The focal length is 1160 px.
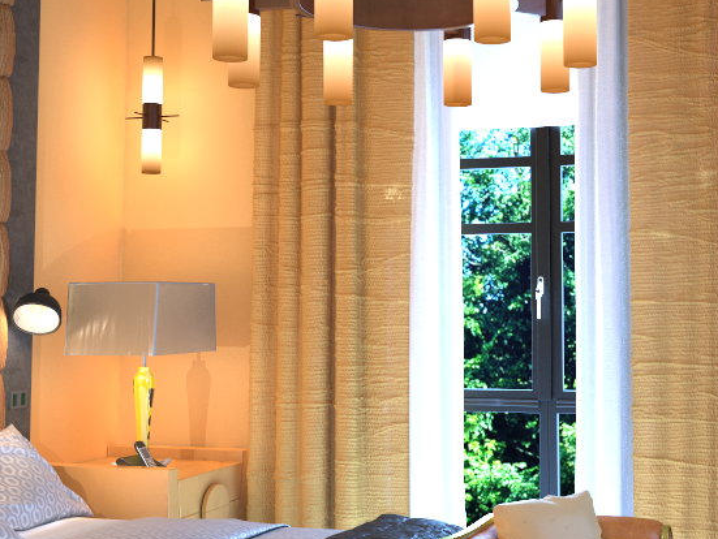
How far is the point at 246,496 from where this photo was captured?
5288 mm

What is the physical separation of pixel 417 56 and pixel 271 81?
2.24 ft

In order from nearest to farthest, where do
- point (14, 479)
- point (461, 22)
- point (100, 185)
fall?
point (461, 22), point (14, 479), point (100, 185)

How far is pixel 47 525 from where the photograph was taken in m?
4.43

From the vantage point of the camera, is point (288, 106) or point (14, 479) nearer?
point (14, 479)

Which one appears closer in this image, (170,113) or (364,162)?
(364,162)

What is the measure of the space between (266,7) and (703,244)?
2.13 metres

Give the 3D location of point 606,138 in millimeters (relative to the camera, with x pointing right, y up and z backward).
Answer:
(1004, 531, -4608)

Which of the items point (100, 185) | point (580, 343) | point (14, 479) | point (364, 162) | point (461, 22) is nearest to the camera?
point (461, 22)

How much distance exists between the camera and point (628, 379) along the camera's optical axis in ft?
15.2

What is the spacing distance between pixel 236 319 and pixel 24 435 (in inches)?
40.7

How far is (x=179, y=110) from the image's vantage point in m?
5.53

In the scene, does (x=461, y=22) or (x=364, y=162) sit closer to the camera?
(x=461, y=22)

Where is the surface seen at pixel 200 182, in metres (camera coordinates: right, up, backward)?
(-0.74, 0.41, -5.48)

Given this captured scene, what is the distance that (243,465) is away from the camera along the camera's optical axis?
526cm

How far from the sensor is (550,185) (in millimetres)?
5099

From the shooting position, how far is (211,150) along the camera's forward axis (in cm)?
546

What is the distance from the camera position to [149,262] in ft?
18.3

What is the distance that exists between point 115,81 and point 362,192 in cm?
141

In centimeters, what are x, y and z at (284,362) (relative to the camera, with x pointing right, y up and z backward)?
(-31, -40, -504)

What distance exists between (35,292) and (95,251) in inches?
25.3

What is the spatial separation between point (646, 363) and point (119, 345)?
212 centimetres

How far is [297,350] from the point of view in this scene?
5.06 meters
